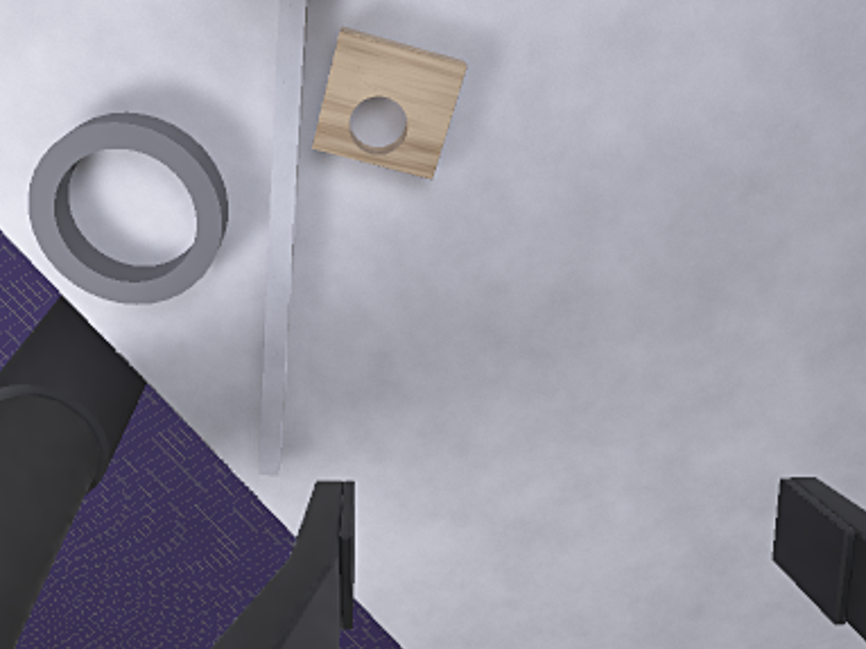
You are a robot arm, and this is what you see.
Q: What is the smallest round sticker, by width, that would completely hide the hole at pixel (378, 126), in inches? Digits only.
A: 1.2
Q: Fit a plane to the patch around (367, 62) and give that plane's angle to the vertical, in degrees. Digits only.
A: 90
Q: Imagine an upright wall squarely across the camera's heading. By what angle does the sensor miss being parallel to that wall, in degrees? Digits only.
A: 63
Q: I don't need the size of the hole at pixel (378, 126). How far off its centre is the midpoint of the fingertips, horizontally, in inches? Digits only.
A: 1.1
